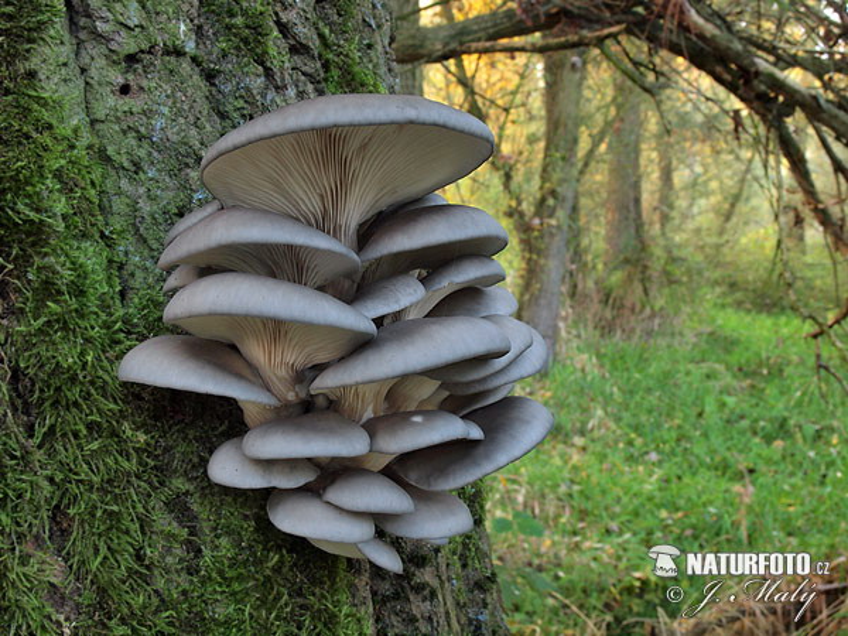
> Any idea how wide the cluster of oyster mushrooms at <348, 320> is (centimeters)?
About 17 centimeters.
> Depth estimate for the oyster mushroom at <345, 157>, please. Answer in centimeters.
Around 37 centimeters.
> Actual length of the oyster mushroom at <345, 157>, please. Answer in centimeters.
I make the oyster mushroom at <345, 157> about 12 centimeters.
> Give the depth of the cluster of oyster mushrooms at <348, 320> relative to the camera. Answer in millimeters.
Roughly 346 millimeters.
